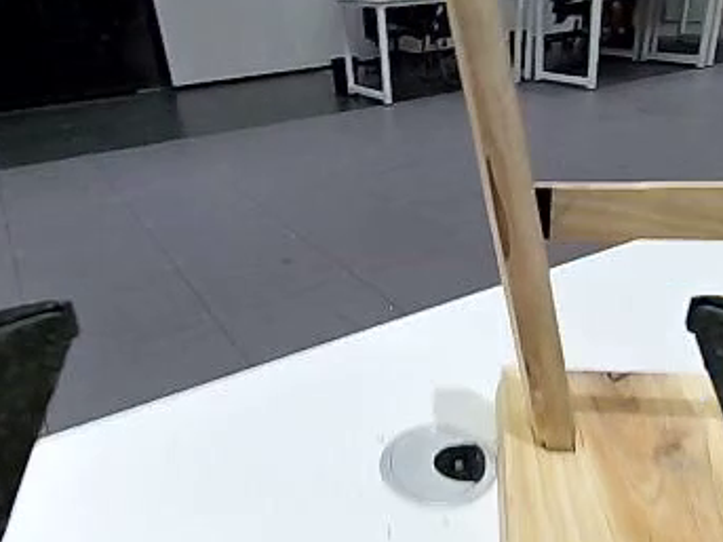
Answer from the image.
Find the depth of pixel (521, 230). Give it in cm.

27.2 cm

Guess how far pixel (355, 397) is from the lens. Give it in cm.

41.0 cm

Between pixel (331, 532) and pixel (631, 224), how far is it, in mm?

204 mm

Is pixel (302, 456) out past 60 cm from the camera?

no

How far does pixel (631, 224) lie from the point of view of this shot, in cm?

28.1 cm

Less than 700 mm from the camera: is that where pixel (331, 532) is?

yes

